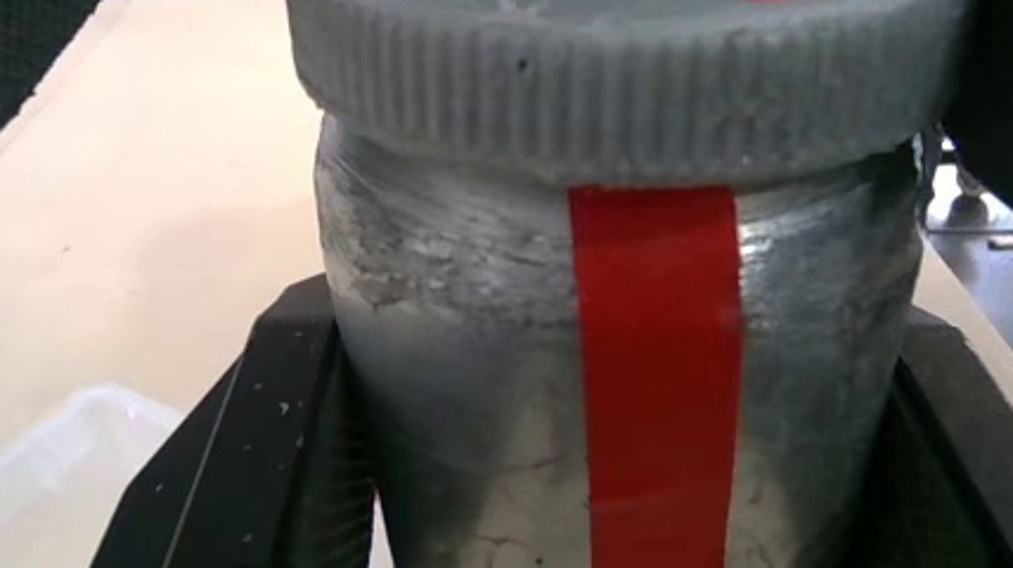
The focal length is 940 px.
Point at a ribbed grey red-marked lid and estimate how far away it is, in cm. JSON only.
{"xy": [450, 15], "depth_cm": 5.4}
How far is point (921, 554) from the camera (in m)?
0.065
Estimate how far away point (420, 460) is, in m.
0.070
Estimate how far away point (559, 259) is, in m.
0.057
